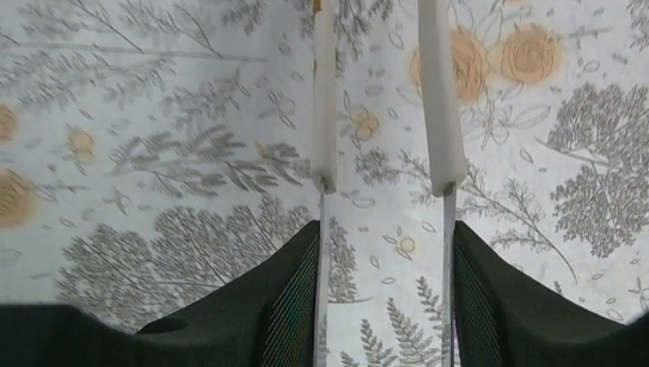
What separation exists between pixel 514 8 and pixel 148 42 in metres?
0.186

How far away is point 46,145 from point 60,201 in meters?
0.030

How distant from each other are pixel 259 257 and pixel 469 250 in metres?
0.177

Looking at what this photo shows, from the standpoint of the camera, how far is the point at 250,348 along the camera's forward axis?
0.074 metres

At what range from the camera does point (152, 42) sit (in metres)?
0.270

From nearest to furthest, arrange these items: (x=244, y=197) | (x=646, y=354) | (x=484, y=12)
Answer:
(x=646, y=354) < (x=484, y=12) < (x=244, y=197)

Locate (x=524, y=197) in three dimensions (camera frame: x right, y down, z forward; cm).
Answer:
(10.4, 0.8, 25.6)

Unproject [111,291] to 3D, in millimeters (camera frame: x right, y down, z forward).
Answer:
(-109, 56, 288)

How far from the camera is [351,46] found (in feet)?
0.848

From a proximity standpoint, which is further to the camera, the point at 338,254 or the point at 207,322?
the point at 338,254

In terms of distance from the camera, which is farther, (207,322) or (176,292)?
(176,292)

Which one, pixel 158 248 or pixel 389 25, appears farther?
pixel 158 248

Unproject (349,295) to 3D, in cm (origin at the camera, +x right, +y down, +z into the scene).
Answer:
(1.4, 5.9, 27.3)

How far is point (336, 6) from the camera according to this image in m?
0.257

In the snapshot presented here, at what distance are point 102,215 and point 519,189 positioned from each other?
0.710ft

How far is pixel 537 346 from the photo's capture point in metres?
0.057

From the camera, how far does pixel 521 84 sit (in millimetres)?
250

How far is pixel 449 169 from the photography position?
0.134 metres

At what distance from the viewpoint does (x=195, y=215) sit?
278 millimetres

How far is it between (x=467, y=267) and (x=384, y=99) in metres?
0.163

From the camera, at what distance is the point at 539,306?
3.19 inches

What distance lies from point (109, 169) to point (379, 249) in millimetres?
145

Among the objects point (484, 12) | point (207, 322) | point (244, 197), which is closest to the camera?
point (207, 322)
